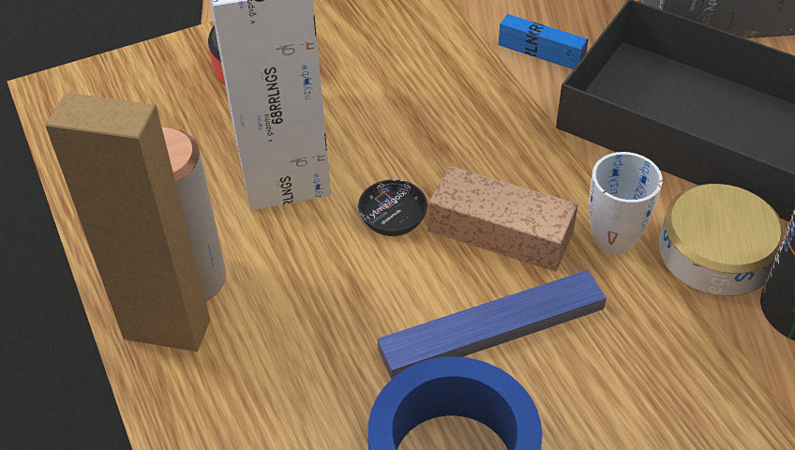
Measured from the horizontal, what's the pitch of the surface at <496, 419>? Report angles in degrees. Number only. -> 90
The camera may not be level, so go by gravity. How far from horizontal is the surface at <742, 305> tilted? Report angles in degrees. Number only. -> 0
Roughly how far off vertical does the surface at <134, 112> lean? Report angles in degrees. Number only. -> 90
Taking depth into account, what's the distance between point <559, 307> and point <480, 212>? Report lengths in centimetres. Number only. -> 9
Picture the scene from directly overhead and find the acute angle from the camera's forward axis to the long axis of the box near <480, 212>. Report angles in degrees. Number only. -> 65
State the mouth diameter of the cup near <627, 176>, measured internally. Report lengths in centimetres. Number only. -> 4
